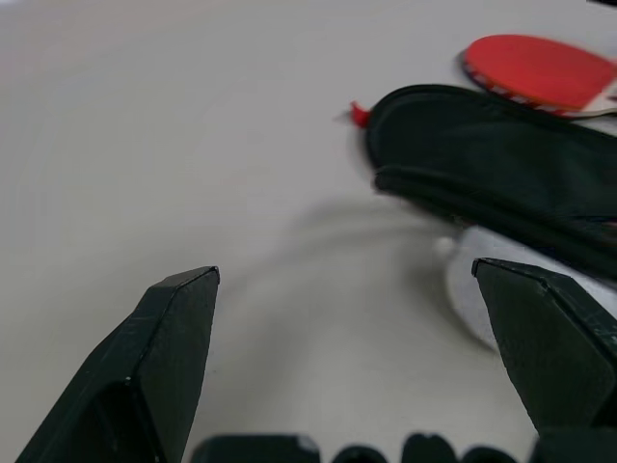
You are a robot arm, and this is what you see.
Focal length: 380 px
(1) Guess how far the spot at (466, 50) is from the lens.
A: 41.7 cm B: 12.6 cm C: 18.8 cm D: 28.0 cm
Solution: A: 41.7 cm
(2) How far does the spot at (583, 311) sit from the spot at (540, 405)?
Solution: 2.2 cm
(3) From the camera, how far is the spot at (452, 99)?
A: 71.2 cm B: 17.6 cm C: 35.4 cm D: 8.8 cm
Solution: C: 35.4 cm
(4) How far do you reckon the spot at (505, 118) is from the spot at (466, 50)?
A: 12.1 cm B: 20.5 cm
Solution: A: 12.1 cm
